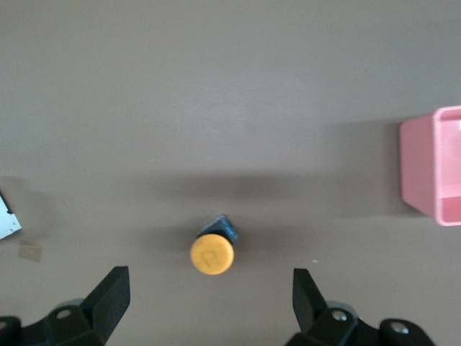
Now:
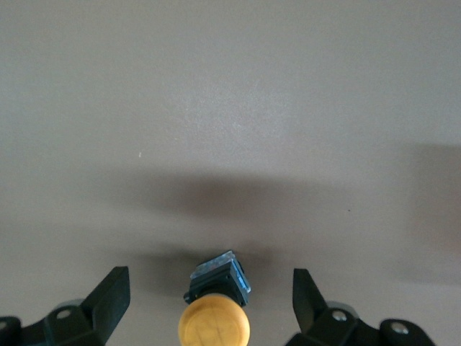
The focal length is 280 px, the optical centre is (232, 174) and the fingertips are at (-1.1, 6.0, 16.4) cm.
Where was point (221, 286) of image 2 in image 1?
[215, 232]
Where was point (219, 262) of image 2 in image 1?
[214, 221]
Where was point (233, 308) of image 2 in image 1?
[222, 241]
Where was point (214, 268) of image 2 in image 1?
[210, 225]
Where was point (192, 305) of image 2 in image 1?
[197, 241]
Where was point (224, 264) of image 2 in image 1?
[216, 222]
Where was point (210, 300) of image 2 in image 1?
[207, 237]
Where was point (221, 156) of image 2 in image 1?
[206, 152]
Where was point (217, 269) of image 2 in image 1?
[212, 225]
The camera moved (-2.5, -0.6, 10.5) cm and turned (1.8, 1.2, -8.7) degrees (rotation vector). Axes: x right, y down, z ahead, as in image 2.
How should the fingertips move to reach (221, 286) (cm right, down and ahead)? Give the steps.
Match in image 1: (215, 232)
Lens distortion: small
With the camera's turn undone = (215, 232) rotated by (-1.8, -1.2, 8.7) degrees = (200, 238)
Shift in y = 238 - 286 = -48 px
Pixels from centre = 238 - 174 = 64 px
Depth = (focal length * move down - pixels from centre * move ahead) / shift = (280 * (-0.6) - 64 * 10.5) / (-48) = (-168 - 672) / (-48) = -840 / (-48) = 17.5 cm
Right of the camera = (x - centre x) * depth / focal length = (221 - 232) * 17.5 / 280 = -0.7 cm
Down from the camera = (y - centre y) * depth / focal length = (286 - 174) * 17.5 / 280 = 7.0 cm
Offset = (right, down, depth) - fingertips = (-0.7, 7.0, 17.5) - (-1.1, 6.0, 16.4) = (0.4, 1.0, 1.1) cm
Between the fingers? maybe
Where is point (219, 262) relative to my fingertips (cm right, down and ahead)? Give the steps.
Match in image 1: (214, 221)
Lens distortion: small
With the camera's turn undone = (214, 221) rotated by (-1.8, -1.2, 8.7) degrees = (200, 226)
Shift in y = 226 - 262 = -36 px
Pixels from centre = 226 - 174 = 52 px
Depth = (focal length * move down - pixels from centre * move ahead) / shift = (280 * (-0.6) - 52 * 10.5) / (-36) = (-168 - 546) / (-36) = -714 / (-36) = 19.8 cm
Right of the camera = (x - centre x) * depth / focal length = (219 - 232) * 19.8 / 280 = -0.9 cm
Down from the camera = (y - centre y) * depth / focal length = (262 - 174) * 19.8 / 280 = 6.2 cm
Offset = (right, down, depth) - fingertips = (-0.9, 6.2, 19.8) - (-1.1, 6.0, 16.4) = (0.2, 0.2, 3.4) cm
Between the fingers? no
